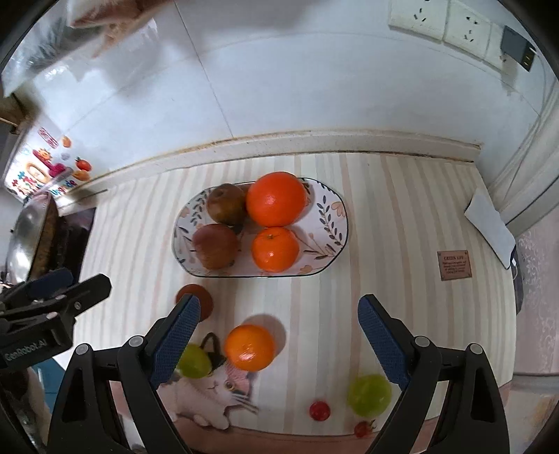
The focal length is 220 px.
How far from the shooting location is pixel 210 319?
29.8cm

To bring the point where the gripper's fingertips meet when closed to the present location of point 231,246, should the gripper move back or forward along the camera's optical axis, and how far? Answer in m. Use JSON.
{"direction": "forward", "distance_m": 0.156}

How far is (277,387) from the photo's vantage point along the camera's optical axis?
0.803 feet

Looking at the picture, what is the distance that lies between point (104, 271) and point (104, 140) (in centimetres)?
29.5

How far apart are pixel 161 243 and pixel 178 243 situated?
65 mm

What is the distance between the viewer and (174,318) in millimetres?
85

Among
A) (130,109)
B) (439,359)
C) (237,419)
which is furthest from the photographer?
(130,109)

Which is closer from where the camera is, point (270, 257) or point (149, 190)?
point (270, 257)

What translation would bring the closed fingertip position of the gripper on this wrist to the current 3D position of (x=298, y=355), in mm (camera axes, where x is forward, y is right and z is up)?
(130, 27, -123)

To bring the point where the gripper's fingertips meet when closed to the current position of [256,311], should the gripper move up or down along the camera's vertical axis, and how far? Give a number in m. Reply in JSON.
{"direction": "down", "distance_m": 0.069}

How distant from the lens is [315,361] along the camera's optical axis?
9.94 inches

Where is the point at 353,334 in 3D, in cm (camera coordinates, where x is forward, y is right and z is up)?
(25.8, 10.3, -13.2)

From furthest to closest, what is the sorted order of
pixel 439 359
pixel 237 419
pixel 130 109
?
pixel 130 109
pixel 237 419
pixel 439 359

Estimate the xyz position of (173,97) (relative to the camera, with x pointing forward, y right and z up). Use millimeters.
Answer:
(273, -173, 233)

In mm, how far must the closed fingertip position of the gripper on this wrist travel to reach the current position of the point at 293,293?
172

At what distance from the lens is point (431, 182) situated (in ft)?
1.065

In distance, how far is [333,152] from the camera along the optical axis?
0.382 m

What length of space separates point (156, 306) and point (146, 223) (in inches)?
7.00

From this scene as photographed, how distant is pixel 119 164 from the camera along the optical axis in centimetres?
41.2

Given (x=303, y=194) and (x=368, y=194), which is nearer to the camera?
(x=303, y=194)

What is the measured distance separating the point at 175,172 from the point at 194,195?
0.330 feet

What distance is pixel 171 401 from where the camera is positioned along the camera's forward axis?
24.7 cm

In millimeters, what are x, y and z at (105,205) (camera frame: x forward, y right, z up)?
(446, -468, 85)

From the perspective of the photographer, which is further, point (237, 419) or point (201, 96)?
point (201, 96)

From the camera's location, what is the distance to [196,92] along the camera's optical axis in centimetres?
27.2

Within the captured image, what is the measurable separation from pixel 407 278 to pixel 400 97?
289mm

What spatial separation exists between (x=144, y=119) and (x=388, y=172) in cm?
46.8
